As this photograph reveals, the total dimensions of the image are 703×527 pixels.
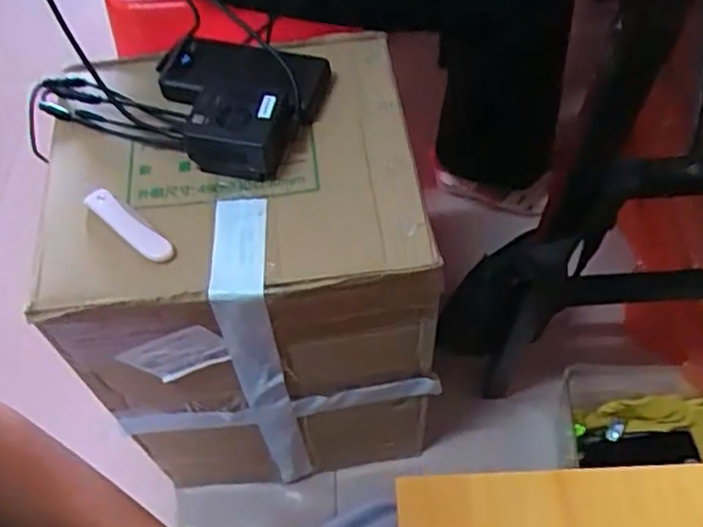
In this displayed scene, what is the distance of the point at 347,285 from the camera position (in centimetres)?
56.0

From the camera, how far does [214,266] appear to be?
1.818ft

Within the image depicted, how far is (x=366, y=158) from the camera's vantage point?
617 millimetres

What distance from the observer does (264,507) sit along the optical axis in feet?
3.077

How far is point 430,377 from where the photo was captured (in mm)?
743

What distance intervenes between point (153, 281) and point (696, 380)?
712 mm

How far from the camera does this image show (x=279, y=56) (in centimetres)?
64.4

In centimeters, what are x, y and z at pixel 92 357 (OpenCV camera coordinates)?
(-22.7, 8.2, 60.4)

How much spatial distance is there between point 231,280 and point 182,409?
0.771ft

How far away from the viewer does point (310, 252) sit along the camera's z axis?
1.847 feet

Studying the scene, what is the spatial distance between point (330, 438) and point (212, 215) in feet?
1.236

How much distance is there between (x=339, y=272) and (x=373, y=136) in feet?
0.492

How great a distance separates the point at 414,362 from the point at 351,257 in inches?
7.33

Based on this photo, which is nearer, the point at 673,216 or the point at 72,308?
the point at 72,308

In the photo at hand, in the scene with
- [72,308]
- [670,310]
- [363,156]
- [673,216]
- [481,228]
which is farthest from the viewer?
[481,228]

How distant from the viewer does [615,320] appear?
1.042 meters

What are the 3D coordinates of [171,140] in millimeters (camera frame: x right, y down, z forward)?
(-158, -108, 605)

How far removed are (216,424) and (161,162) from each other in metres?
0.303

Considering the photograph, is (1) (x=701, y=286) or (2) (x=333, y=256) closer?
(2) (x=333, y=256)

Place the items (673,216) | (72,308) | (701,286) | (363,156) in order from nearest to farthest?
(72,308) → (363,156) → (701,286) → (673,216)

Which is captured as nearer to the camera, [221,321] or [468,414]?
[221,321]

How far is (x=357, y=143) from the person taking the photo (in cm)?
63.2

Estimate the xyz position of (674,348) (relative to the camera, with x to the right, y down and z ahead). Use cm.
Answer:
(49.1, 12.9, 104.5)
